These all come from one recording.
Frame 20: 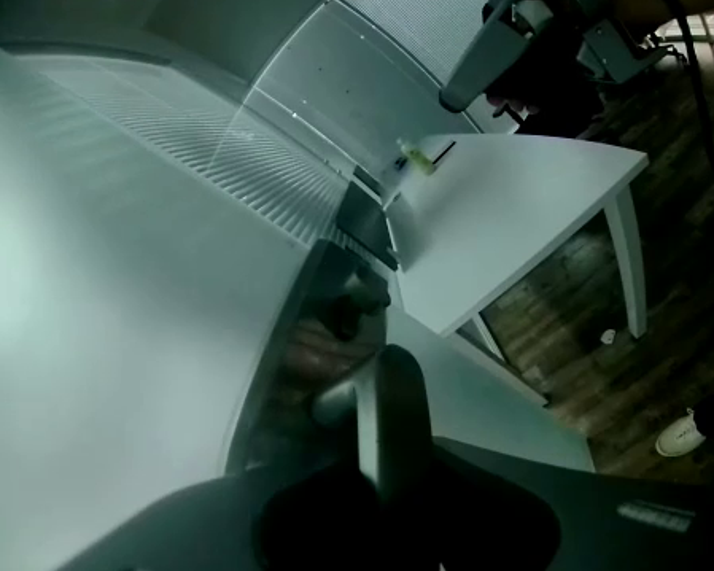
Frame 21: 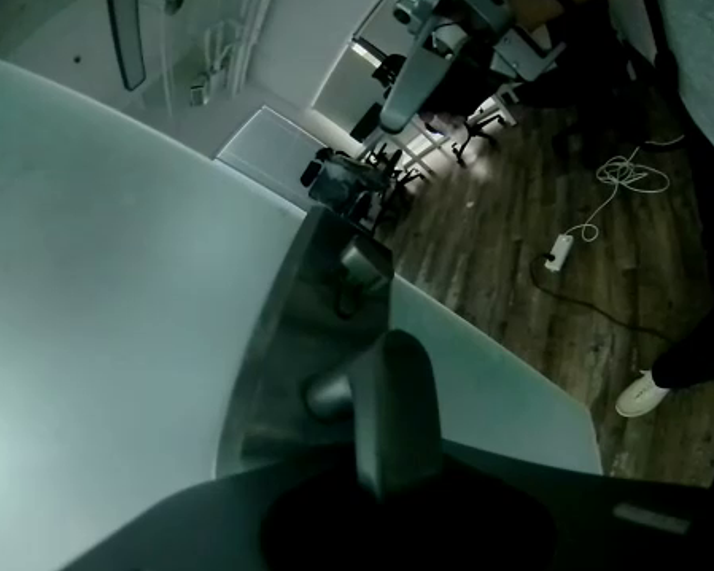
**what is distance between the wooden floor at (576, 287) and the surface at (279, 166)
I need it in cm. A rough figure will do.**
355

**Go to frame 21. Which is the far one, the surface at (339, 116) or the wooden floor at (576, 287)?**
surface at (339, 116)

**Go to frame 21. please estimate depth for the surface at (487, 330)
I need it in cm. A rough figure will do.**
108

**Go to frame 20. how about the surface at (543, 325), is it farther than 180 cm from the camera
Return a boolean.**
false

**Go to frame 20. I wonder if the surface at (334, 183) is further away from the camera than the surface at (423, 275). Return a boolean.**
true

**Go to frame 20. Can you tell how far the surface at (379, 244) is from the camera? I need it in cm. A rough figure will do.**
73

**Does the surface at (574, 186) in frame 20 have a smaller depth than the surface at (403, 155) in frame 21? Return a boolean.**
true

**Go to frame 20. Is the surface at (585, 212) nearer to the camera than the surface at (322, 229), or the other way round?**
surface at (585, 212)

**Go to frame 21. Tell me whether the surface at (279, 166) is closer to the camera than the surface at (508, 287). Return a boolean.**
false

